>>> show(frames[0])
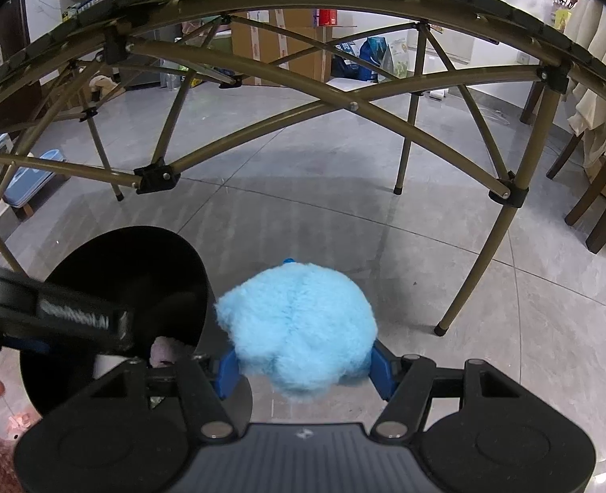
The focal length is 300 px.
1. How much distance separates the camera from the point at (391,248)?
From the look of it, the point at (391,248) is 650 mm from the camera.
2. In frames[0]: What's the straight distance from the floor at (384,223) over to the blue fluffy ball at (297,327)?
Taking depth into account, the floor at (384,223) and the blue fluffy ball at (297,327) are 625 mm apart.
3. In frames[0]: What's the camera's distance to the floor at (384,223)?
The floor at (384,223) has a depth from the camera of 707 mm.
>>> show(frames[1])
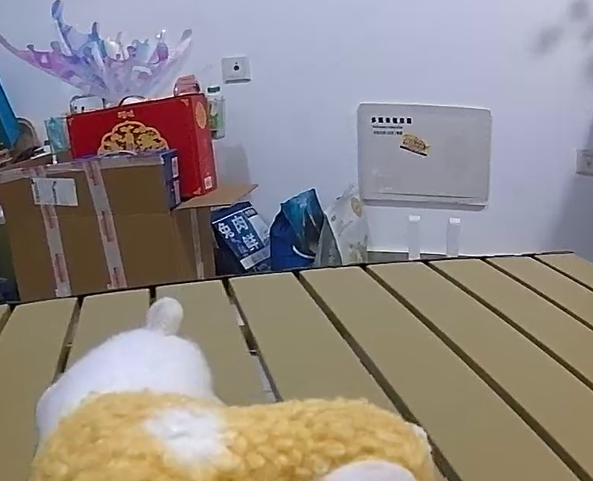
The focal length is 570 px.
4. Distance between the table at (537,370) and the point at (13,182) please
The segment joining the table at (537,370) and the point at (13,182) has a length of 1436 mm.
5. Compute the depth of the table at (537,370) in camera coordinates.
The photo places the table at (537,370) at a depth of 306 mm.
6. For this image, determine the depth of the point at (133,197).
From where the picture was taken, the point at (133,197) is about 1384 mm away.
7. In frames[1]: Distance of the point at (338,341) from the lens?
The camera sees the point at (338,341) at a depth of 348 mm.
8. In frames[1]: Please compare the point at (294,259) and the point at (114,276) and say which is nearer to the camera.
Of the point at (294,259) and the point at (114,276), the camera is closer to the point at (114,276).
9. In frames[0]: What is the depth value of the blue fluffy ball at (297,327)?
From where the picture was taken, the blue fluffy ball at (297,327) is about 122 mm away.
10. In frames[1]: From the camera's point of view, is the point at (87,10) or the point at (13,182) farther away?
Of the two, the point at (13,182) and the point at (87,10), the farther is the point at (87,10).
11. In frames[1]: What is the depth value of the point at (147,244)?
The distance between the lens and the point at (147,244) is 1419 mm.
